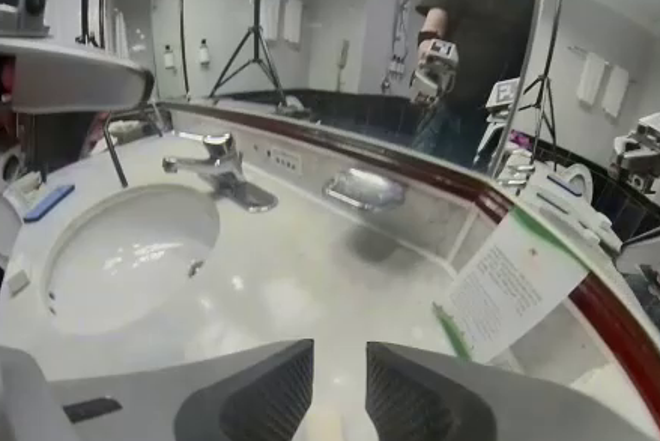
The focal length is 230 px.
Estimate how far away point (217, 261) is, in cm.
28.9
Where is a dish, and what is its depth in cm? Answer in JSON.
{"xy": [363, 190], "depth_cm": 30.5}
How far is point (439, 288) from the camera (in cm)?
28.1
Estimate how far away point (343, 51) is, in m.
1.650
